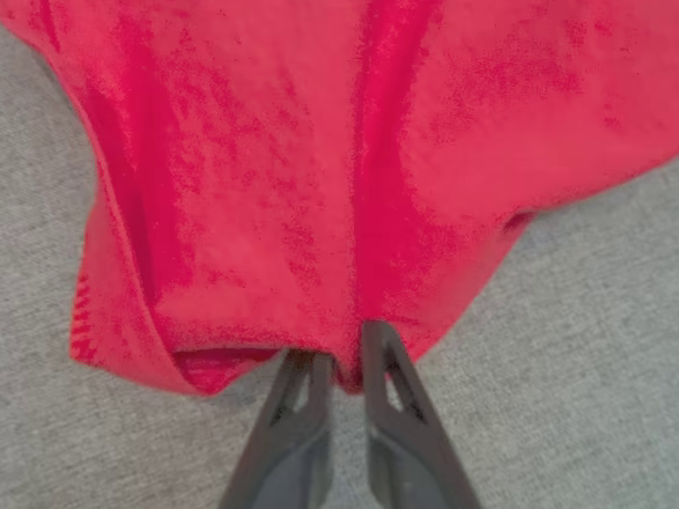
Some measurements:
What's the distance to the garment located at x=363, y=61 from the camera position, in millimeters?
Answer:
150 millimeters
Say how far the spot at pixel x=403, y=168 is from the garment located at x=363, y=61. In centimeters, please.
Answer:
3.1 centimeters
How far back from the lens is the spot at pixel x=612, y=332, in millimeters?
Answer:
154 millimeters
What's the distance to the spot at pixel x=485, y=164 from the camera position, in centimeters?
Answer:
14.4 centimeters
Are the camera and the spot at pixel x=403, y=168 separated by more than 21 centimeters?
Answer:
nope
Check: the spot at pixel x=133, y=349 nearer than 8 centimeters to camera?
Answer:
nope
